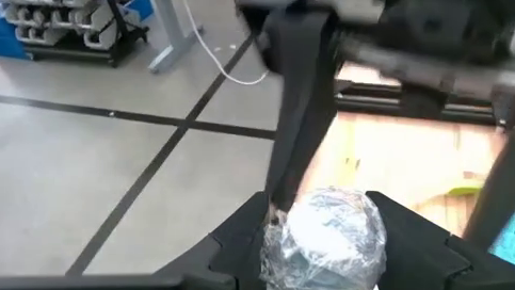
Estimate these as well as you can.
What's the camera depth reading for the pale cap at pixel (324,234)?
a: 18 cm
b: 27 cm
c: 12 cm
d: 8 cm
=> d: 8 cm
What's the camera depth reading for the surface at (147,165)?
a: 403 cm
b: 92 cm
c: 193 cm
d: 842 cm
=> c: 193 cm
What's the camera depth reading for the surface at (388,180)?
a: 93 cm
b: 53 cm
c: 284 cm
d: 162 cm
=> b: 53 cm
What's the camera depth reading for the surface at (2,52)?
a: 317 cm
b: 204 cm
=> a: 317 cm
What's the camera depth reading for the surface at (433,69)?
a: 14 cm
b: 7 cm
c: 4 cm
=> a: 14 cm
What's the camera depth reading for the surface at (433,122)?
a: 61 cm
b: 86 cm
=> a: 61 cm
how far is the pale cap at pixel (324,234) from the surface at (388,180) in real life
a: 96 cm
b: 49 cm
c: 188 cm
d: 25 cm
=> b: 49 cm
